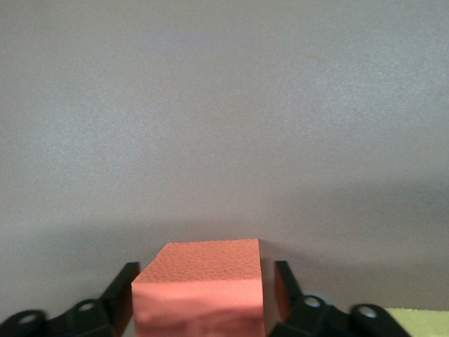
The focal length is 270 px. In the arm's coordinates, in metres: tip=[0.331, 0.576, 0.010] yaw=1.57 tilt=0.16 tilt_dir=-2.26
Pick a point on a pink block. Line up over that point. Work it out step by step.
Pink block: pixel (200, 288)
Where the gripper would land: (208, 268)
Offset right in the picture ≈ 0.005 m (as if seen from straight overhead; perspective puts the point's pixel left of the landing spot)
Offset up in the picture ≈ 0.008 m (as if seen from straight overhead; perspective puts the point's pixel below the landing spot)
Picture right, in the arm's axes = (cos(yaw), sin(yaw)) = (cos(1.57), sin(1.57)) = (0.001, 1.000)
Picture up, in the arm's axes = (-sin(yaw), cos(yaw)) = (-1.000, 0.001)
Move = offset right × picture right + offset up × picture up = 0.005 × (0.001, 1.000) + 0.008 × (-1.000, 0.001) = (-0.008, 0.005) m
Goal = tip + move = (0.331, 0.576) + (-0.008, 0.005) = (0.323, 0.581) m
Length of the move = √((-0.008)² + 0.005²) = 0.009 m
Lined up to begin with (within 0.02 m)? 0.009 < 0.02, so yes
